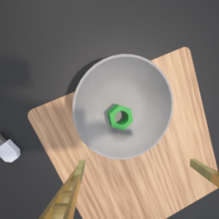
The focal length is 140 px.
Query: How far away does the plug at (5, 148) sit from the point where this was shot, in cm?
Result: The plug at (5, 148) sits about 17.6 cm away.
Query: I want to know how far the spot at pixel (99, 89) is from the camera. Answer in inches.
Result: Roughly 7.9 in.
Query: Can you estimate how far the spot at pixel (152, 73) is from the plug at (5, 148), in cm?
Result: Around 21.8 cm, point to point.
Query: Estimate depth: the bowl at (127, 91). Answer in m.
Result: 0.213 m, roughly.
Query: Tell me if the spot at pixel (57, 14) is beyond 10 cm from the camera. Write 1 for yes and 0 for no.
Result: 1
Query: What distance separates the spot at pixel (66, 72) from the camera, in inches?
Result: The camera is 7.6 in from the spot at pixel (66, 72).
